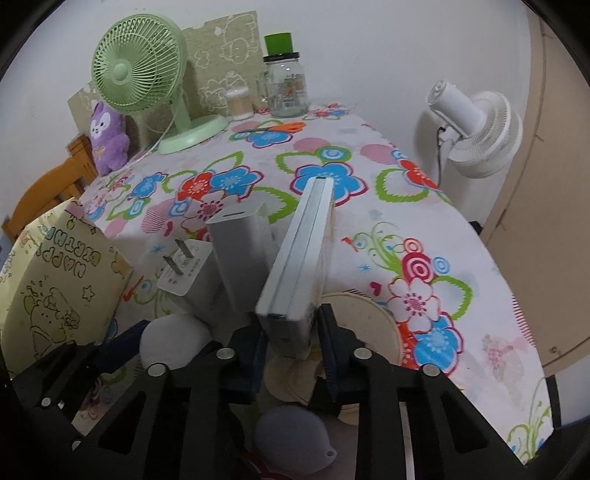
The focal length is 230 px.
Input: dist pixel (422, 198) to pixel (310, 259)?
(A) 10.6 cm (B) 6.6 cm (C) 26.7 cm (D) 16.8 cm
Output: (D) 16.8 cm
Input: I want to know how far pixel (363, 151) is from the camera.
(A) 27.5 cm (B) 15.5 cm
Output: (A) 27.5 cm
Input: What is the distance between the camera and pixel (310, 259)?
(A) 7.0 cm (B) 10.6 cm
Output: (B) 10.6 cm
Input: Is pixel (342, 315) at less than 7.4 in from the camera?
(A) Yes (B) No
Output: (A) Yes
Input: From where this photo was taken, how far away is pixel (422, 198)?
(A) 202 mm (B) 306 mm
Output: (A) 202 mm
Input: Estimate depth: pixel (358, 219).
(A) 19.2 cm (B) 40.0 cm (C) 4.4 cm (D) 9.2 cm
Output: (A) 19.2 cm
